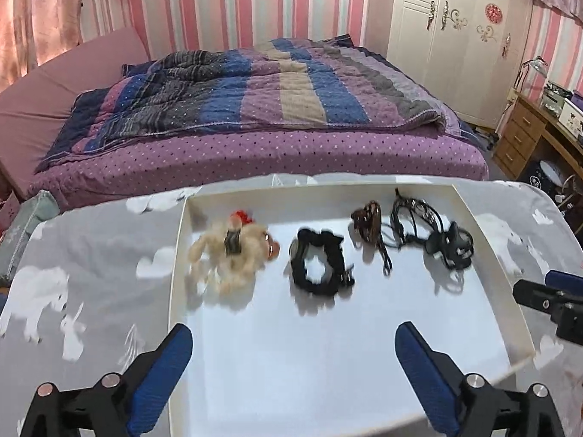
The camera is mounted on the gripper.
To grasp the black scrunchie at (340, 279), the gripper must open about 0.050 metres.
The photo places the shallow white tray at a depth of 0.201 metres.
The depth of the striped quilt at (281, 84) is 1.089 metres.
